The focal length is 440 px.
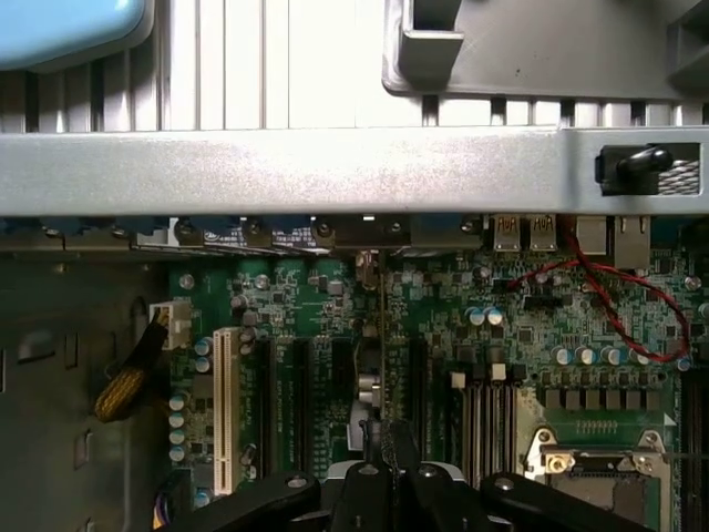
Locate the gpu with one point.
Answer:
(382, 367)

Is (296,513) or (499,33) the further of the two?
(499,33)

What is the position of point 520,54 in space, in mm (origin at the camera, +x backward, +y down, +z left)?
(-246, -123, -95)

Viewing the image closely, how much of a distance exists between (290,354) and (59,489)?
0.373 feet

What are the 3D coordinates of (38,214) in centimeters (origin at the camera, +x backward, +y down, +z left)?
(-8.7, -1.1, 6.4)

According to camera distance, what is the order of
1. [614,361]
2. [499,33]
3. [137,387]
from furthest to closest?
[499,33] → [614,361] → [137,387]

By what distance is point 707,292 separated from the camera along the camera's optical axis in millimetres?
229

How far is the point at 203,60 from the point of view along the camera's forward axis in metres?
0.255

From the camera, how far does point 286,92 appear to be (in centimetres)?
25.3

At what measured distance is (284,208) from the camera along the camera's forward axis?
85 mm

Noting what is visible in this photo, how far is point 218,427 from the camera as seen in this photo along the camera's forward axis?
22.6 cm

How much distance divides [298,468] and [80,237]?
0.170 metres

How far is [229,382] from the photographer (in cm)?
22.6

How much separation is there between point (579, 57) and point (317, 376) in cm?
23.2

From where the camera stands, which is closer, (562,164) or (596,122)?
(562,164)

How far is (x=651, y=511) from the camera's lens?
0.753 feet

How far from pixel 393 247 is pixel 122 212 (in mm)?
71

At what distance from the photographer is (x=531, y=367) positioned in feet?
0.764
